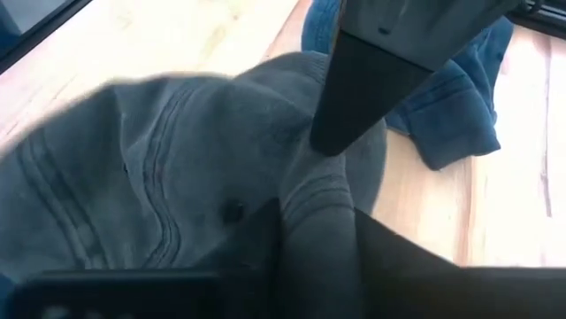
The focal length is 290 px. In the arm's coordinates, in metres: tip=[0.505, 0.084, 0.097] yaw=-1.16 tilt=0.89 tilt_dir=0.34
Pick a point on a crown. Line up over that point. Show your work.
Crown: pixel (314, 190)
Going straight down, the gripper lands at: (308, 210)
Gap right in the image ≈ -0.001 m
Gap up in the image ≈ 0.001 m
Image right, in the arm's axes = (cos(yaw), sin(yaw)) = (cos(-1.16), sin(-1.16)) = (0.399, -0.917)
Image up, in the arm's axes = (-sin(yaw), cos(yaw)) = (0.917, 0.399)
Move = gap right * image right + gap up * image up = -0.001 * (0.399, -0.917) + 0.001 * (0.917, 0.399) = (0.001, 0.001) m
New position = tip + move = (0.505, 0.084) + (0.001, 0.001) = (0.506, 0.085) m
Length of the move = sqrt(0.001^2 + 0.001^2) = 0.001 m
Lined up before moving (within 0.02 m)? 0.001 < 0.02, so yes
